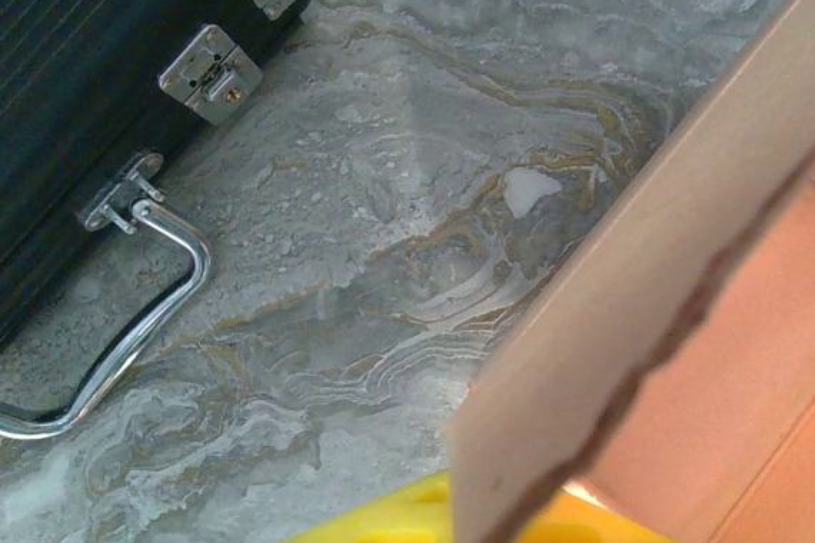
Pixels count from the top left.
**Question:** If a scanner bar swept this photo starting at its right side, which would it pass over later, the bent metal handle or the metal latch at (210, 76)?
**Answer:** The bent metal handle.

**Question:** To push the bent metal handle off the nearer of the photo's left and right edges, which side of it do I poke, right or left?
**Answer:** Right.

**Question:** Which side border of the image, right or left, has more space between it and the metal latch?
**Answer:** Right.

